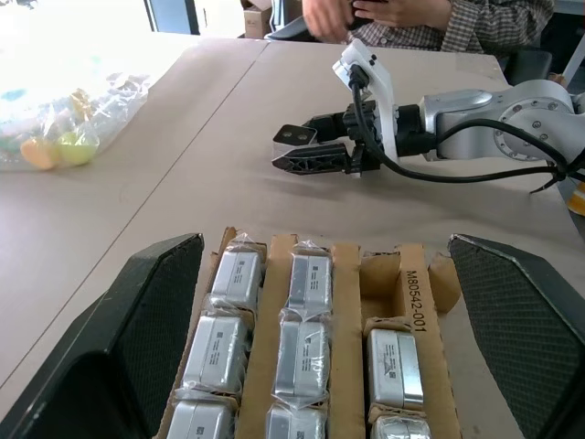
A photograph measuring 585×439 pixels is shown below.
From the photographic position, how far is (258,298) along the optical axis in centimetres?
22.5

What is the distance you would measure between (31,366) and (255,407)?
0.152 m

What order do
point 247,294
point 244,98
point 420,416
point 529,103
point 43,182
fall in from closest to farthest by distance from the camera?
point 420,416
point 247,294
point 529,103
point 43,182
point 244,98

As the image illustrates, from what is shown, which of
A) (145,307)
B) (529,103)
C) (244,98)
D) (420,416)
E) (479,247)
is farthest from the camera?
(244,98)

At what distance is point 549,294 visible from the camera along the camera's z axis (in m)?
0.065

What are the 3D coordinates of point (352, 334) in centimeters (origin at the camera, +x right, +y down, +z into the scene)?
(3.4, 6.5, 20.7)

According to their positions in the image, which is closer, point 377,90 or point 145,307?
point 145,307

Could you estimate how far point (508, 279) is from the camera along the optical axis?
0.245ft

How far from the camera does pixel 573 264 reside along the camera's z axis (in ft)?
0.906

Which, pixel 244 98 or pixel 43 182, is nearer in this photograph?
pixel 43 182

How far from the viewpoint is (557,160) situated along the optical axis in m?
0.278

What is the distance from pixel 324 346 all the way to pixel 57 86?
14.99 inches

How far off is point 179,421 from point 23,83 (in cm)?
39.4

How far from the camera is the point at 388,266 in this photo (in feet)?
0.768

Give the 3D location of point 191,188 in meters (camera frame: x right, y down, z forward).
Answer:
(-0.097, -0.031, 0.349)

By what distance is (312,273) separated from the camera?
0.221m

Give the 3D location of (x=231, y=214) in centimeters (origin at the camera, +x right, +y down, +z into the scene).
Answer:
(-5.4, -0.6, 32.0)

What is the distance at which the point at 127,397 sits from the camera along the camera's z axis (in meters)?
0.062

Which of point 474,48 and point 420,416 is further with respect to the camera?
point 474,48

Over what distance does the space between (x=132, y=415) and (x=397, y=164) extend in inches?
11.51

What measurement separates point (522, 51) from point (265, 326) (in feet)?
2.621

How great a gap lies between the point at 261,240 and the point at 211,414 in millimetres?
150

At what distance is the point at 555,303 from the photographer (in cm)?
6.3
